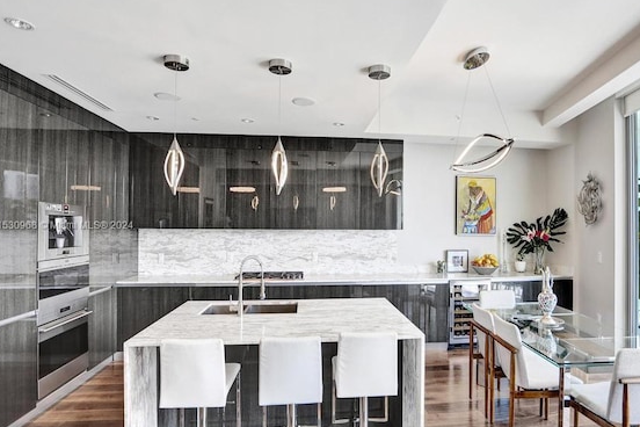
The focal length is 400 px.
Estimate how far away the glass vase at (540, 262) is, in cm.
545.9
